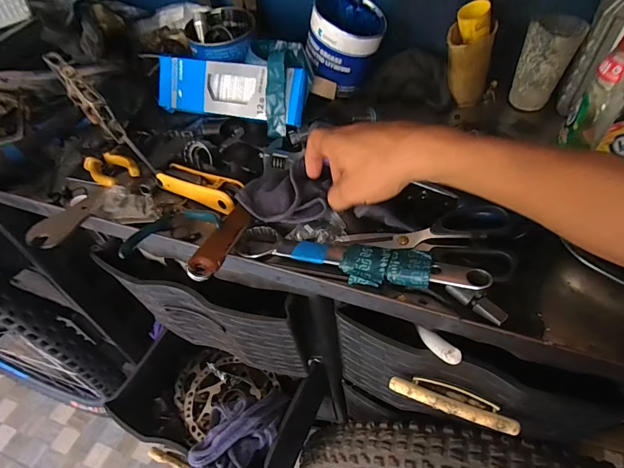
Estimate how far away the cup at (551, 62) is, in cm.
49.6
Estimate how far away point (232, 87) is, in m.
0.51
